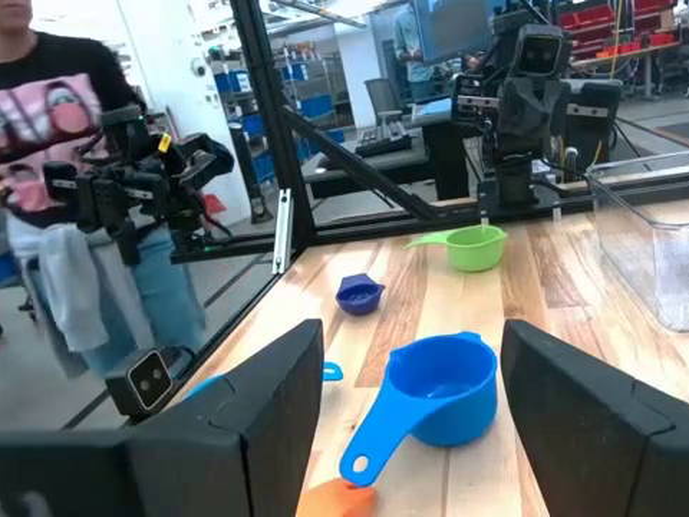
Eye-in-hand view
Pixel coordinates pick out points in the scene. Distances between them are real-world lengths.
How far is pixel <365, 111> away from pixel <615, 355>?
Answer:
398.4 centimetres
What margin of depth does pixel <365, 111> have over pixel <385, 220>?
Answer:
325.4 centimetres
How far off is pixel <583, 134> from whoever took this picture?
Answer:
53.6 centimetres
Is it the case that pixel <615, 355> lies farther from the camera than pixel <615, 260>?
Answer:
no
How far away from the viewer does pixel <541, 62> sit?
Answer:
51.6 centimetres
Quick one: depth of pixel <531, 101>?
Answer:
48.3 centimetres
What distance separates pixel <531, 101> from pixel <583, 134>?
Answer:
10.3 centimetres
